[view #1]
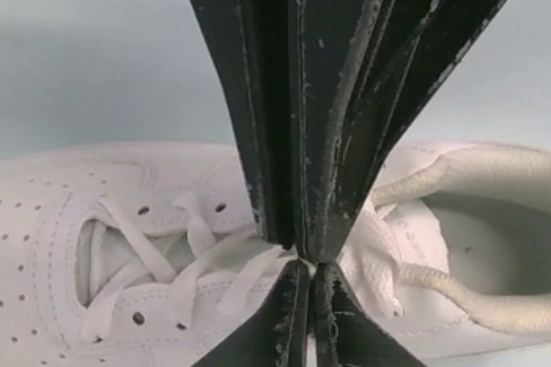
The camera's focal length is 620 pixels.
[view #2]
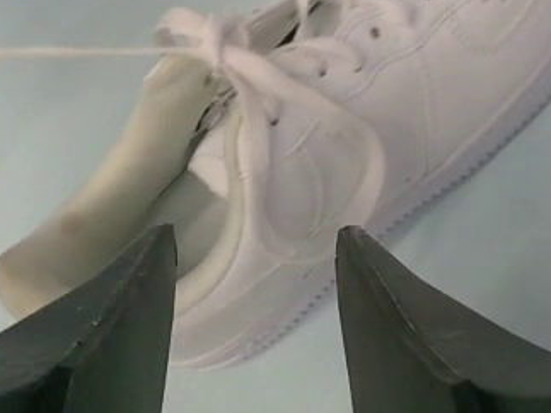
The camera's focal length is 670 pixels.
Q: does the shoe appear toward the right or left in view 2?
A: Right
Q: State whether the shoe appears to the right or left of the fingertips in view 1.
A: Right
